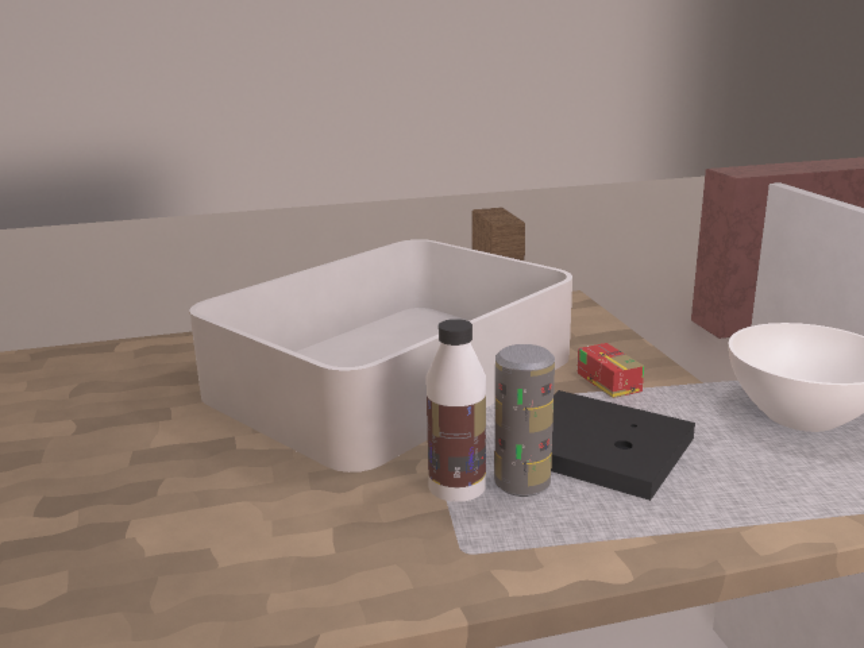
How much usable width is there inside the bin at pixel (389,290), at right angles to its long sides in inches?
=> 10.8
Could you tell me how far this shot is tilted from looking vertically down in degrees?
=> 69
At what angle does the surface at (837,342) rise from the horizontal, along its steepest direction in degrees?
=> 76
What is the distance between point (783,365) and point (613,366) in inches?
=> 7.7
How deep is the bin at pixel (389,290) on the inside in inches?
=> 4.0
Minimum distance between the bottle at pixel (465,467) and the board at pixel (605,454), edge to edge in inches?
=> 1.7
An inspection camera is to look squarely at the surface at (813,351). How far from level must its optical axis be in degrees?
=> 26
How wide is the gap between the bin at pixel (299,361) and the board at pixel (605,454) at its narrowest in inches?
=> 2.3
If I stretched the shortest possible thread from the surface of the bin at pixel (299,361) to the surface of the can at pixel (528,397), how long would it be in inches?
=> 3.9
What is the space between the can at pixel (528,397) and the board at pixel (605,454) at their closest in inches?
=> 0.3
